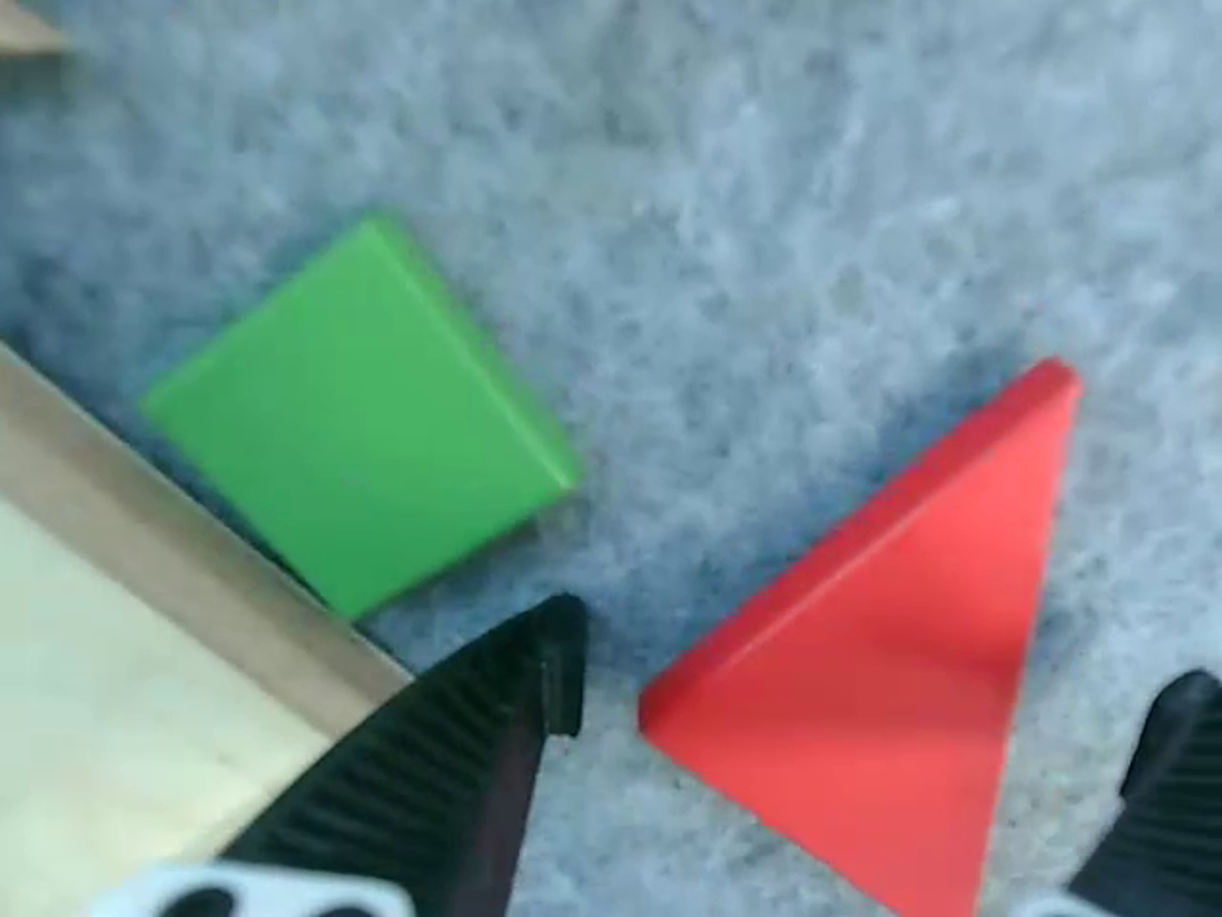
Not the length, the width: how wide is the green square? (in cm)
About 3.5 centimetres.
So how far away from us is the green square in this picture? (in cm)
About 9.2 centimetres.
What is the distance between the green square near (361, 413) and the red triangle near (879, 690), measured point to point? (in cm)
About 7.0 centimetres.
